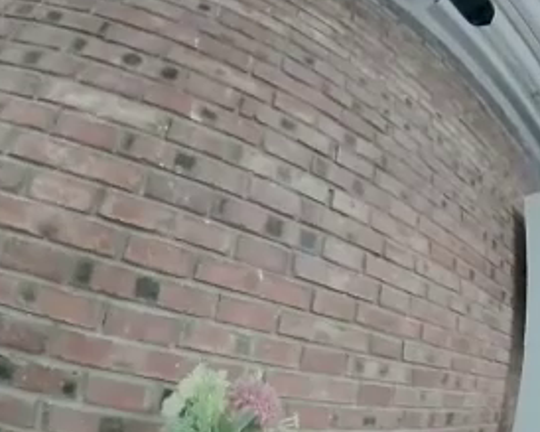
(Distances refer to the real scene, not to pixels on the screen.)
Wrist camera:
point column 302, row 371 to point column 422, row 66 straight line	1.25 m
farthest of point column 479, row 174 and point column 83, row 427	point column 479, row 174
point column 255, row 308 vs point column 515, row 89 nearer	point column 255, row 308
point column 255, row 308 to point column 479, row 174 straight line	1.15 m
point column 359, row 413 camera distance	0.57 m
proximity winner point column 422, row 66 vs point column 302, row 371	point column 302, row 371
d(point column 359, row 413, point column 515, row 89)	1.86 m
